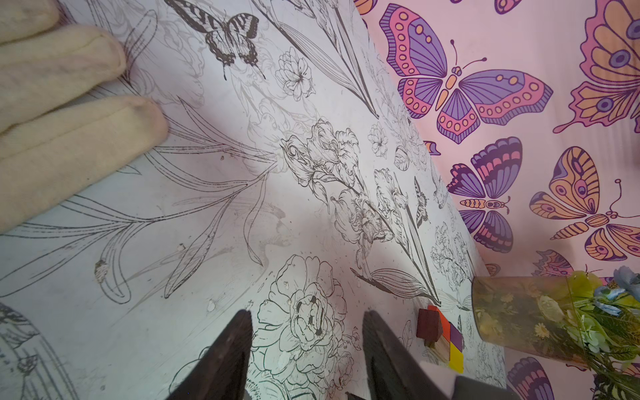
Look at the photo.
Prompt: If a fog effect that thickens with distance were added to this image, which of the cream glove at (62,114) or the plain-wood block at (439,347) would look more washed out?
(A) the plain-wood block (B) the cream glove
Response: A

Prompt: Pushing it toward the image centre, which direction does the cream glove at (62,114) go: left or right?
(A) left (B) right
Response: B

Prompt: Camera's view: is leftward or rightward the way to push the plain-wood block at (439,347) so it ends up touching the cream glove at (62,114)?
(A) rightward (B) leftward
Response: B

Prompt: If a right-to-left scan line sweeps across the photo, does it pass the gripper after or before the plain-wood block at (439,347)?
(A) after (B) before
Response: A

